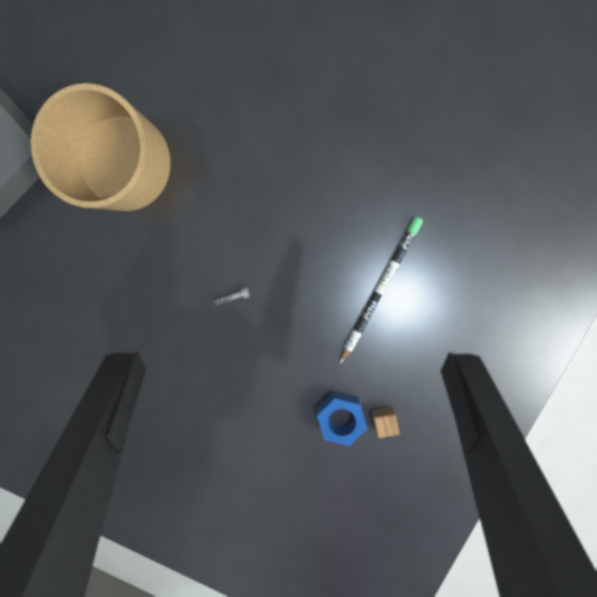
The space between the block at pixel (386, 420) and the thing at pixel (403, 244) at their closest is 5.3 centimeters.
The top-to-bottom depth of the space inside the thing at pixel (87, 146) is 5.0 centimeters.
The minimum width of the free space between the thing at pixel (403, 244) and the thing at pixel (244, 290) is 9.5 centimeters.
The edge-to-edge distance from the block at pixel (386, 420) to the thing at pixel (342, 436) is 0.8 centimeters.
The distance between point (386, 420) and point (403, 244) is 15.2 centimeters.
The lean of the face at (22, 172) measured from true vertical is 1 deg.
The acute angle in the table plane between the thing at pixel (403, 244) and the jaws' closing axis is 63 deg.
